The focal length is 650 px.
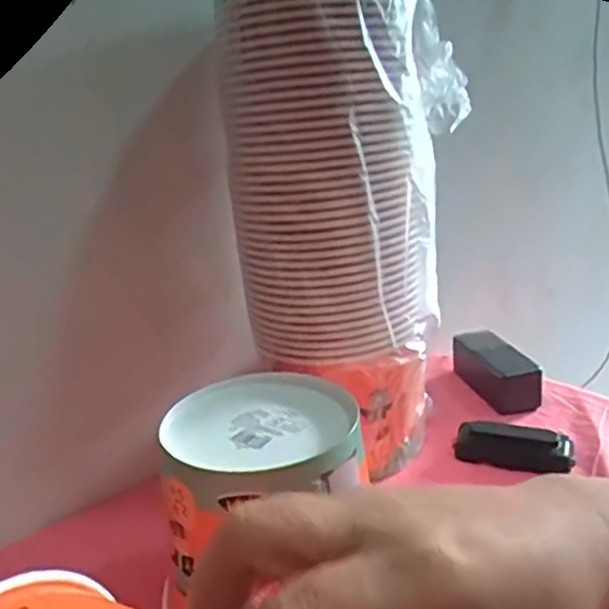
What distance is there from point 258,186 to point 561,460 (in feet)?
1.217

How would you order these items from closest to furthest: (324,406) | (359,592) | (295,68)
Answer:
1. (359,592)
2. (324,406)
3. (295,68)

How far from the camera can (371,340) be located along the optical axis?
1.770 feet

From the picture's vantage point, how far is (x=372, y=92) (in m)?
0.492

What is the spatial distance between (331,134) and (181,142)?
16.5cm

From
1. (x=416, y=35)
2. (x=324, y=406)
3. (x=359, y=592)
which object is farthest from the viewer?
(x=416, y=35)

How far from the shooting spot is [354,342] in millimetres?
541

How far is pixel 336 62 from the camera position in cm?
49.1

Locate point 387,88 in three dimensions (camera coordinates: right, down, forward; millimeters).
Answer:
(63, -165, 491)

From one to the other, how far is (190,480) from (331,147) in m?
0.273

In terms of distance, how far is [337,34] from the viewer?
0.481 metres

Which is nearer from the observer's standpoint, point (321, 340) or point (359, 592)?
point (359, 592)

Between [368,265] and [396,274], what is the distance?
29mm

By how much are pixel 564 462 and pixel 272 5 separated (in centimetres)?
46.6

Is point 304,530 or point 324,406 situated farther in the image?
point 324,406

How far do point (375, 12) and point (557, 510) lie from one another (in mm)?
394

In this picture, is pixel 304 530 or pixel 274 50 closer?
pixel 304 530

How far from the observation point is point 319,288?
0.536 meters

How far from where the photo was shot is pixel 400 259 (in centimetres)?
53.4

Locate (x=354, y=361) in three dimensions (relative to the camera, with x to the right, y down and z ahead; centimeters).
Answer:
(4.2, 4.7, 54.6)

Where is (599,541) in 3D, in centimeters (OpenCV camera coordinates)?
(9.3, 7.5, 20.5)

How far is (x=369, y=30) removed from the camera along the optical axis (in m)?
0.479

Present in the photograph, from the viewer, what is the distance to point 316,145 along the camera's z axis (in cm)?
51.7
